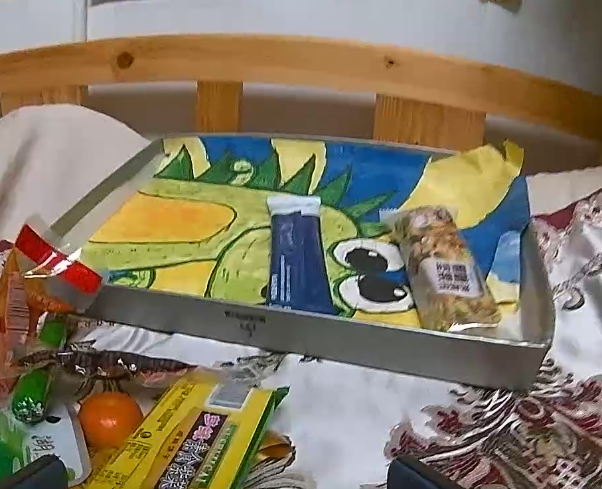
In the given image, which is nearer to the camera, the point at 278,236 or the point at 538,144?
the point at 278,236

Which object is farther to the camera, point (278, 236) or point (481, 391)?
point (278, 236)

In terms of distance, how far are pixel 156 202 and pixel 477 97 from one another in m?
0.343

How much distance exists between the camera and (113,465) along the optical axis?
6.19 inches

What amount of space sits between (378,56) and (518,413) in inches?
15.03

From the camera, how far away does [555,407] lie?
8.78 inches

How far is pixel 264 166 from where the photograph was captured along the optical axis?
18.77 inches

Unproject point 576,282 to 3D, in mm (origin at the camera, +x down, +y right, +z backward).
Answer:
(18, 198, -316)

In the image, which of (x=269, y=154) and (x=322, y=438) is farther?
(x=269, y=154)

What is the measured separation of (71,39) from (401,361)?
1.872 ft

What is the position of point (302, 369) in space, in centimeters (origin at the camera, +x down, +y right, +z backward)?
(6.8, 0.1, -26.5)

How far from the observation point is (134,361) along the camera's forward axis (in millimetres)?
229

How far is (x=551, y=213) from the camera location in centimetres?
38.0

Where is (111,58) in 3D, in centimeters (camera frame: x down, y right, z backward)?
(-21.9, -20.2, -50.6)

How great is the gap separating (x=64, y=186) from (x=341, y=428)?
1.183ft

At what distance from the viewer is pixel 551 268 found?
337mm

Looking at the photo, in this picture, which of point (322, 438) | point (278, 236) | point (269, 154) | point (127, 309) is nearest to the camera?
point (322, 438)

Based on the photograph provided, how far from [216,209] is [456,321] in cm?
24.0

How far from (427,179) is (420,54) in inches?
5.54

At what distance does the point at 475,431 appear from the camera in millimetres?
215

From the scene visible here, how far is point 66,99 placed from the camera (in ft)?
1.720

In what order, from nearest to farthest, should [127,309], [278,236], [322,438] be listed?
[322,438]
[127,309]
[278,236]

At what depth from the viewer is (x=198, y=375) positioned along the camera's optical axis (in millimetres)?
227
